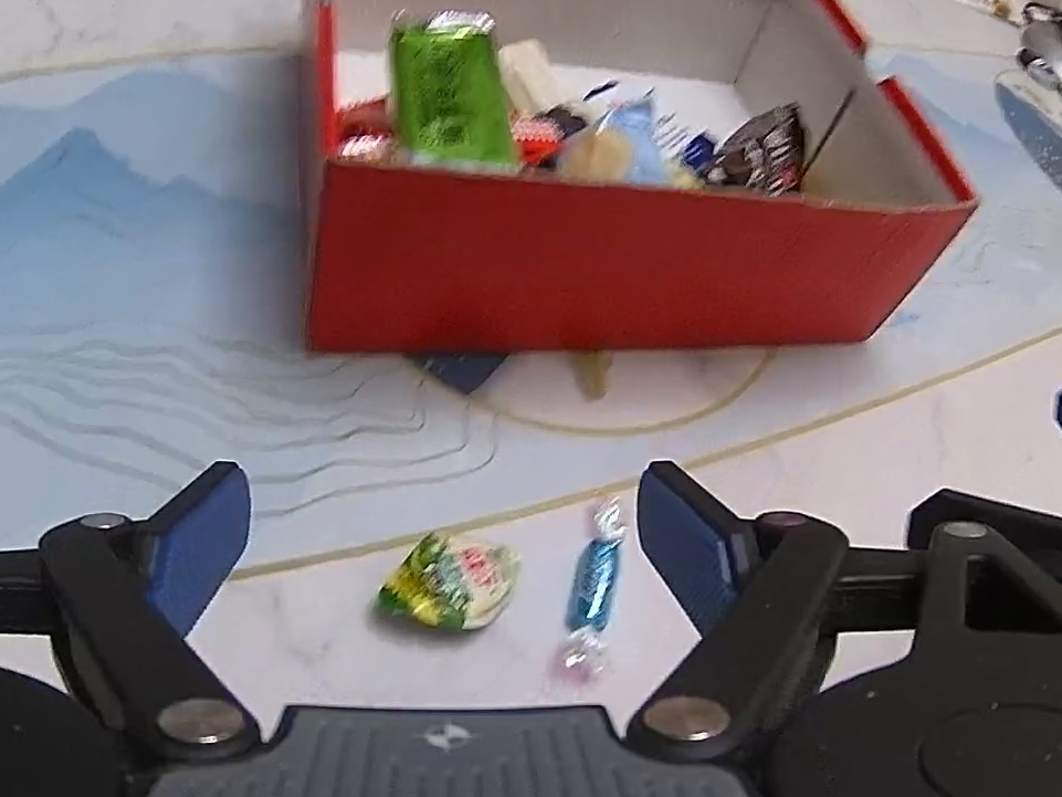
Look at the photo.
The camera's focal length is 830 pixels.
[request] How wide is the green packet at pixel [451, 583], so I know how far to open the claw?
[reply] about 40mm
